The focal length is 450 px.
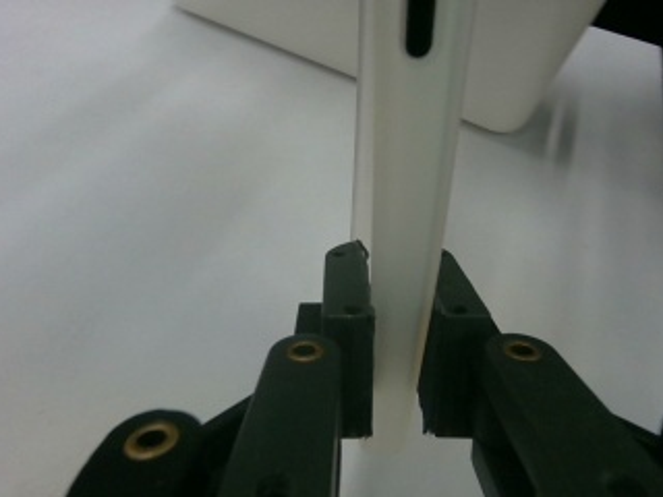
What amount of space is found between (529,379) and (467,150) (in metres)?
0.238

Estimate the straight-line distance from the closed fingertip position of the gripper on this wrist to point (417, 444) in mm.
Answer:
89

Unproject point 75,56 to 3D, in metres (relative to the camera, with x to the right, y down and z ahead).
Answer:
(-0.157, -0.118, 0.278)

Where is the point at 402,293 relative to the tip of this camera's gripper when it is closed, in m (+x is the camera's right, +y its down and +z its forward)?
(-0.002, 0.001, -0.033)

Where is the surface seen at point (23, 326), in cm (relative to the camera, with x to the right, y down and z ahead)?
(-11.7, 3.0, 17.3)

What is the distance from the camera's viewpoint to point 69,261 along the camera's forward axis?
19.3 cm

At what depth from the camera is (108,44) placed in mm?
291

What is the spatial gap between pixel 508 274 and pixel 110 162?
0.688ft

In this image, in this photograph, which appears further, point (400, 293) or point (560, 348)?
point (560, 348)

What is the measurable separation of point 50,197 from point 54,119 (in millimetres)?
59

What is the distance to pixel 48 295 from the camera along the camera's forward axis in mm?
182

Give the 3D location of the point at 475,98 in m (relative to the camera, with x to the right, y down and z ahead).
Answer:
(0.089, -0.093, 0.273)

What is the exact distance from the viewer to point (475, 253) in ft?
0.752

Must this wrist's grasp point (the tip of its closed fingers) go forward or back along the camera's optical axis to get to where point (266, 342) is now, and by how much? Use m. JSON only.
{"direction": "forward", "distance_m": 0.071}

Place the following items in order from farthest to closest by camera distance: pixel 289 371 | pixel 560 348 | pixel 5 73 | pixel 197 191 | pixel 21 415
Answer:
pixel 5 73 > pixel 197 191 > pixel 560 348 > pixel 21 415 > pixel 289 371

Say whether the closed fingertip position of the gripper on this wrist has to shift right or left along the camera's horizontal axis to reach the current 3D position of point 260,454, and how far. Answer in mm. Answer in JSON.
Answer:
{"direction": "left", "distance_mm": 23}

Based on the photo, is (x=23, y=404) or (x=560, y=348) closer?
(x=23, y=404)

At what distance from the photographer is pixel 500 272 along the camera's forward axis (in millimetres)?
224

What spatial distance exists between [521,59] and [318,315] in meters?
0.225

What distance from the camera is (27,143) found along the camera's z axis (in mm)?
230

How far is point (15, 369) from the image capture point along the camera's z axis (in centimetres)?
16.4

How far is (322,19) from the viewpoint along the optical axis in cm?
27.5

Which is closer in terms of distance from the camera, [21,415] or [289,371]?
[289,371]

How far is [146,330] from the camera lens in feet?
0.588

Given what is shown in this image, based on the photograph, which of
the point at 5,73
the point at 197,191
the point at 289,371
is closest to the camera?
the point at 289,371

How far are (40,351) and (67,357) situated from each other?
10 mm
